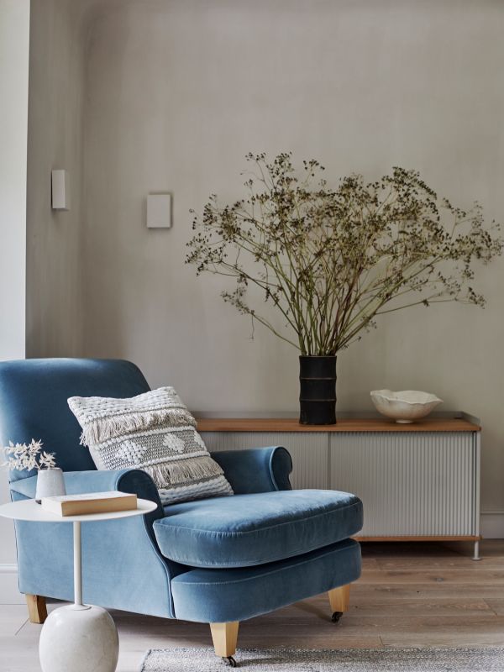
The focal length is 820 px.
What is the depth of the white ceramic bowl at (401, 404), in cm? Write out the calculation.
Edge pixels: (371, 400), (441, 402)
Actual size ≈ 32.0 cm
Apparent size = √((441 - 371)² + (402 - 400)²) = 70 px
Depth = focal length · actual size / apparent size = 820 · 32.0 / 70 = 374.9 cm
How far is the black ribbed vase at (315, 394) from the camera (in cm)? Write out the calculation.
Edge pixels: (317, 355), (317, 425)
Actual size ≈ 31.4 cm
Apparent size = 425 - 355 = 70 px
Depth = focal length · actual size / apparent size = 820 · 31.4 / 70 = 367.8 cm
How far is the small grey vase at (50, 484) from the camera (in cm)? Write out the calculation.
Edge pixels: (42, 469), (42, 502)
Actual size ≈ 9.2 cm
Apparent size = 502 - 469 = 33 px
Depth = focal length · actual size / apparent size = 820 · 9.2 / 33 = 228.6 cm
